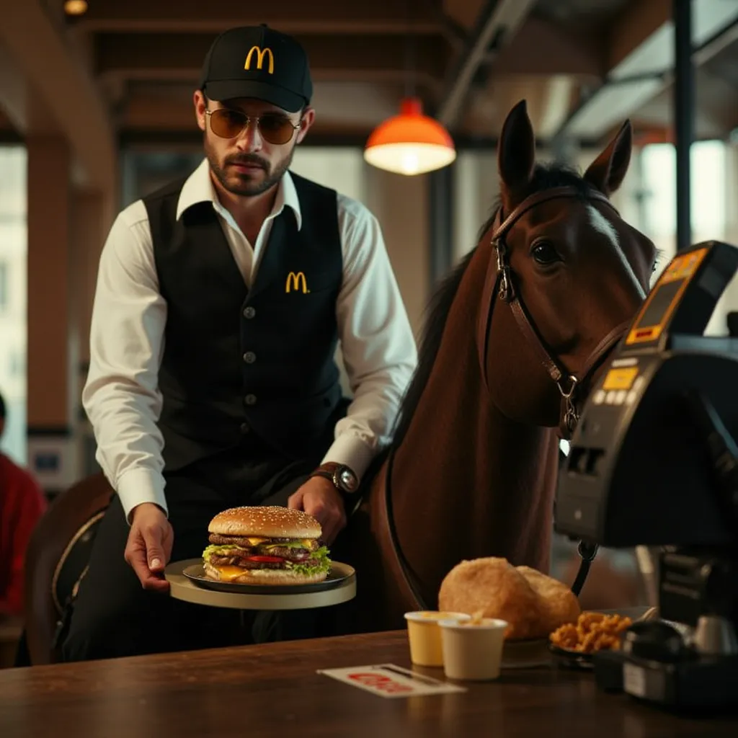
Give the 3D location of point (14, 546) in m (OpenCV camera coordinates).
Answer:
(-1.50, 0.75, 4.93)

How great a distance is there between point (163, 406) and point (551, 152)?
846 cm

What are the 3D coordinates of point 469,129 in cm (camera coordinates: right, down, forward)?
(91, -216, 1049)

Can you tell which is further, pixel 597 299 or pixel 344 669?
pixel 597 299

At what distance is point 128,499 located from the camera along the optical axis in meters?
2.31

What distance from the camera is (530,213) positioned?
209cm

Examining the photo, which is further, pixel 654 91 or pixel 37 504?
pixel 654 91

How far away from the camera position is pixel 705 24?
20.9 feet

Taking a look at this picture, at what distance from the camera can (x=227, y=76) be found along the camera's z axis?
7.84ft

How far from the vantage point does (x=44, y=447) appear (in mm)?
10117

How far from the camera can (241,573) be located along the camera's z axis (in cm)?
193

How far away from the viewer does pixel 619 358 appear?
1.25m

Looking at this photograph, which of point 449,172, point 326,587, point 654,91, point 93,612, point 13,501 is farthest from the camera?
point 449,172

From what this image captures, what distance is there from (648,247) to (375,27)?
6.77m

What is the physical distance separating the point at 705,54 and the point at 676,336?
5.77 metres

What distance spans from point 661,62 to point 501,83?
3.87ft

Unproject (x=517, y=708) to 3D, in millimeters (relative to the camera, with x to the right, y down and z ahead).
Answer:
(148, 340, 1163)

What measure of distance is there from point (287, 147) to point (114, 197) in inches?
344

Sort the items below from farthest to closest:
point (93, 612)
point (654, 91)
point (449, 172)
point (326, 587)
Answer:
point (449, 172)
point (654, 91)
point (93, 612)
point (326, 587)

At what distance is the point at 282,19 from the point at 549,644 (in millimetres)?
7406

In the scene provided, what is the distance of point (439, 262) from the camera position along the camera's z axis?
10812mm

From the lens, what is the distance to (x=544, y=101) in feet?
30.2

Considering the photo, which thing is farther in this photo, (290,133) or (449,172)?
(449,172)
